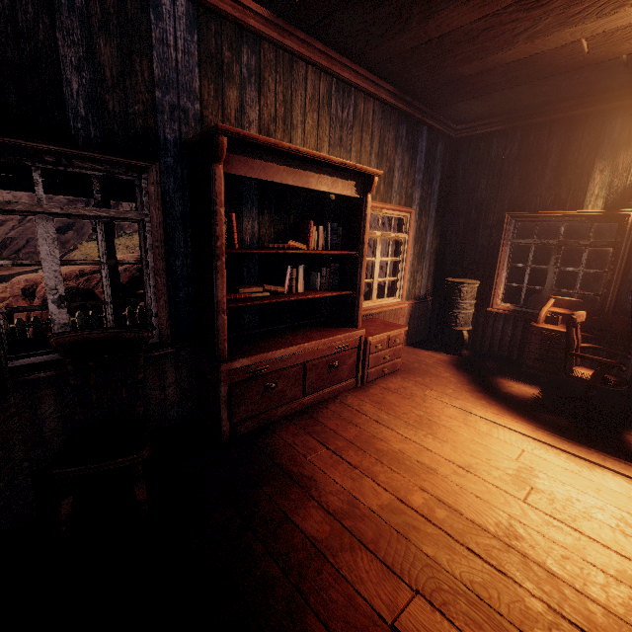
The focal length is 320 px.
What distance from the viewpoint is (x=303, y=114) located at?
3551 mm

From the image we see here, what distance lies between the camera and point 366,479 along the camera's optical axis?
8.51 feet

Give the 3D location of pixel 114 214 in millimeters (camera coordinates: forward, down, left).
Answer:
(2514, -805, 1606)

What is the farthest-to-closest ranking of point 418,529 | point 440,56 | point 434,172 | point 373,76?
point 434,172 → point 373,76 → point 440,56 → point 418,529

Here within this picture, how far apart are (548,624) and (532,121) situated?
5909 mm

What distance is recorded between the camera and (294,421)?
3.37 m

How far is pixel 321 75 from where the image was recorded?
3.60 meters

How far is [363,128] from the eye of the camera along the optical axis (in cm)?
422

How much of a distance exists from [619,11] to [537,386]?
409 centimetres

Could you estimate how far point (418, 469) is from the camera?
2.73m

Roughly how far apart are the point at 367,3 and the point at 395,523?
14.0ft

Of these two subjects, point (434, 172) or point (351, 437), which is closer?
point (351, 437)

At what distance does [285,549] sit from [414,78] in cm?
517

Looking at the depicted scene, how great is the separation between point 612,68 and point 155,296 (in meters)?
5.59

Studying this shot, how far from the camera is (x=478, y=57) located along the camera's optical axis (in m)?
3.54

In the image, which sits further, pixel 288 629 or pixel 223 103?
pixel 223 103

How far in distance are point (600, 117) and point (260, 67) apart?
460 centimetres

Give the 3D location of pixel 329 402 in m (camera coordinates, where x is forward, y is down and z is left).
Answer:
(3.79, 1.04, -0.16)

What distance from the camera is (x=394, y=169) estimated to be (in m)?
4.82

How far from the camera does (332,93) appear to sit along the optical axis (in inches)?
148

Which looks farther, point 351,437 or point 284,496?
point 351,437

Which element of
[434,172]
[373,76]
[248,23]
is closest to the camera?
[248,23]

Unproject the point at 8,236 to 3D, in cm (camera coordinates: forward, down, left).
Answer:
(2567, -646, 2499)
